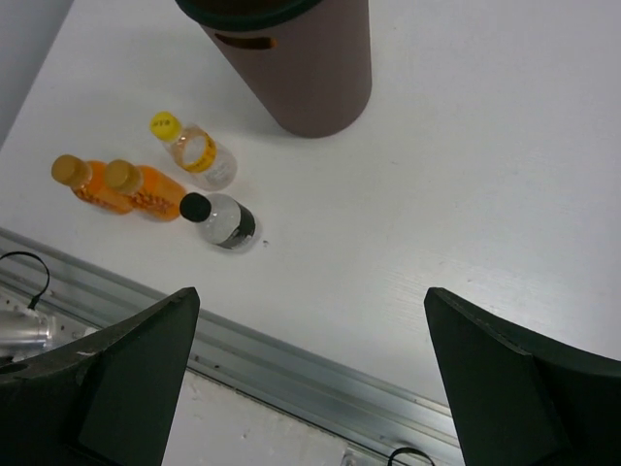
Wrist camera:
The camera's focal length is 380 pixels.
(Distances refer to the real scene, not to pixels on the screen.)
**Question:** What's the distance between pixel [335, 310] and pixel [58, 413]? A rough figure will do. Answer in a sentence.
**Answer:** The estimated distance from pixel [58, 413] to pixel [335, 310] is 428 mm.

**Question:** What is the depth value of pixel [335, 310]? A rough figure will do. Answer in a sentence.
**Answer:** The camera sees pixel [335, 310] at a depth of 486 mm.

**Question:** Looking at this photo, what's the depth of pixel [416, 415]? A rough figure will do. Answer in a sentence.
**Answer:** The camera sees pixel [416, 415] at a depth of 438 mm.

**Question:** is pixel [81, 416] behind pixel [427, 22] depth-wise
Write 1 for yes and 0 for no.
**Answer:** 0

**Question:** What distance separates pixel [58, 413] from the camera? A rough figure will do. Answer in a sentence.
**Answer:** Measured from the camera, pixel [58, 413] is 69 mm away.

